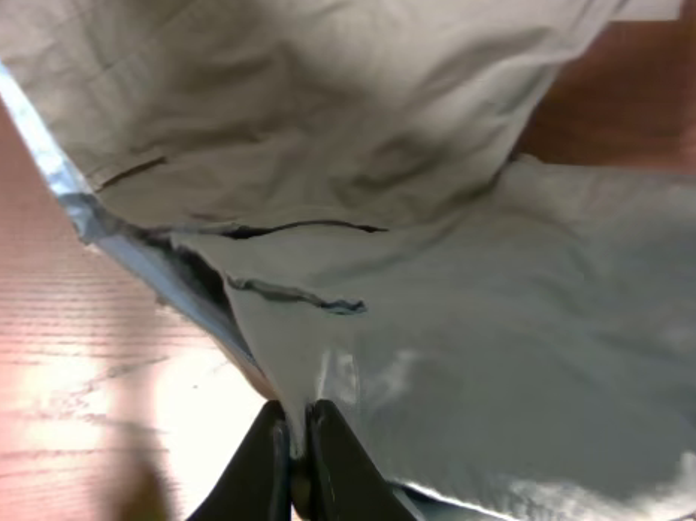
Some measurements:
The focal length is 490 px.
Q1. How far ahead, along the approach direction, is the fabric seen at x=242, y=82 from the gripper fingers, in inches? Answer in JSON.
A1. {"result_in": 11.1}

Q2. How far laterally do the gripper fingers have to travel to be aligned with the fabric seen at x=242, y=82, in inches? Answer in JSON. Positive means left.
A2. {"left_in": 1.6}

